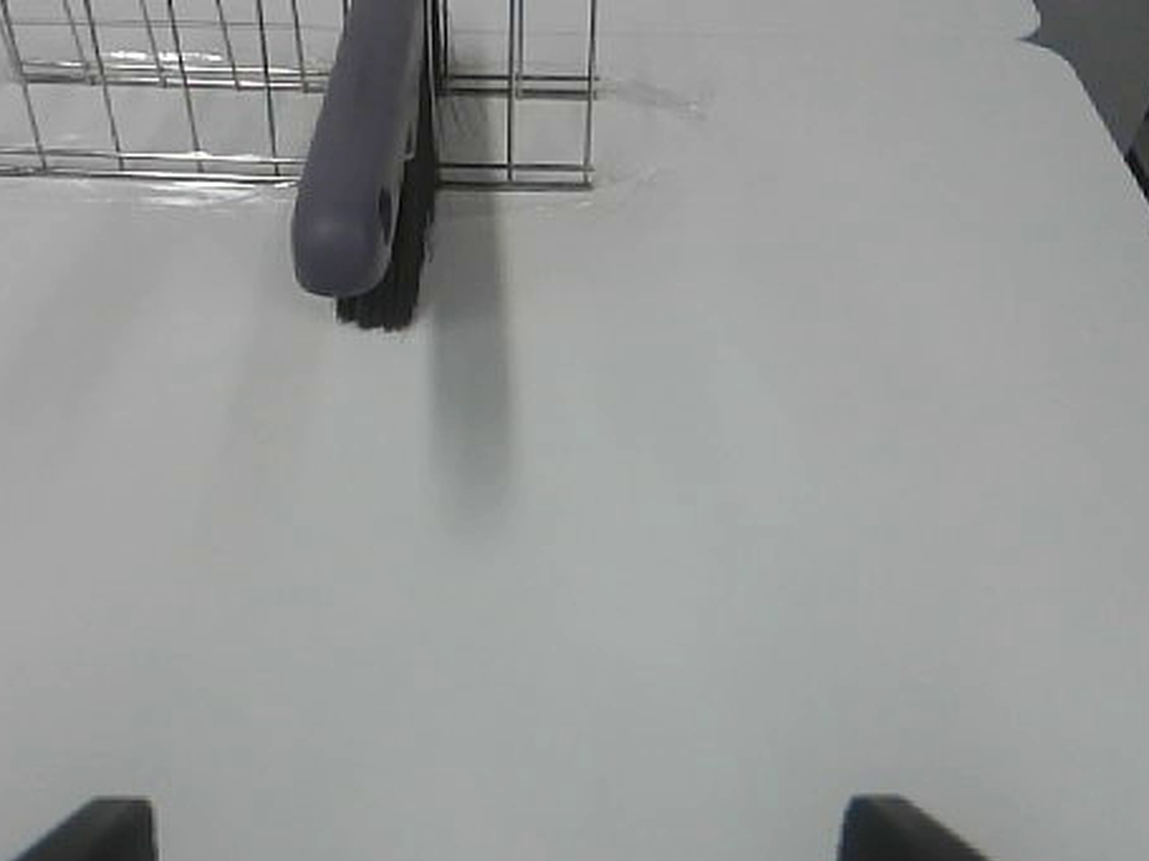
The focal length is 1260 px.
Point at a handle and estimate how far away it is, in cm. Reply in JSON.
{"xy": [347, 213], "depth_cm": 35.6}
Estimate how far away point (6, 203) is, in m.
0.587
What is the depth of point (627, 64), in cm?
67.0
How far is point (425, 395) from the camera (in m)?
0.507
